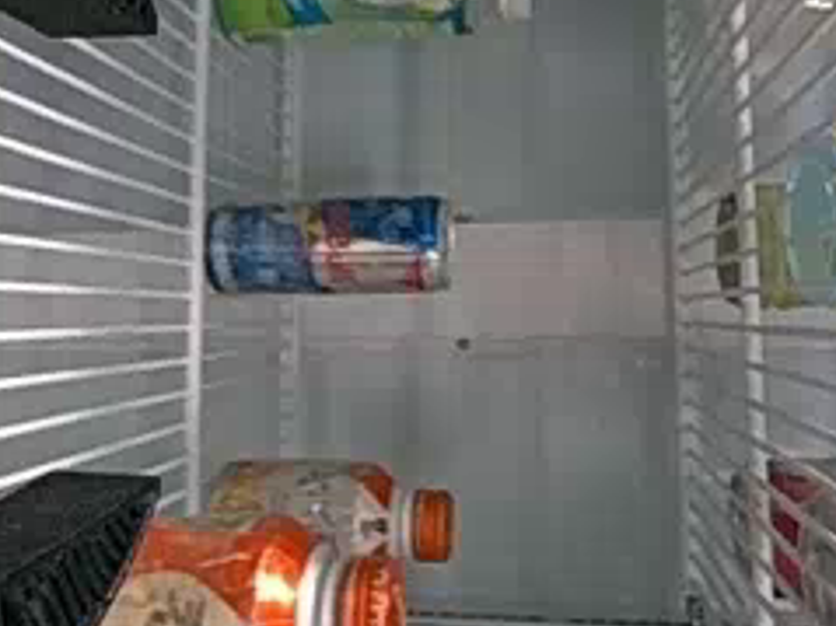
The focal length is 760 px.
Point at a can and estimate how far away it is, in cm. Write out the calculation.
Pixel: (337, 246)
Opposite edges: (208, 244), (449, 244)
Size in the image = 449 - 208 = 241 px
Physical size ~ 13.0 cm
Depth = focal length * physical size / size in the image = 760 * 13.0 / 241 = 41.0 cm
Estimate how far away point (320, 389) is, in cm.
57.2
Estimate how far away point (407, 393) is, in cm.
56.2
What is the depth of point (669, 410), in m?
0.539
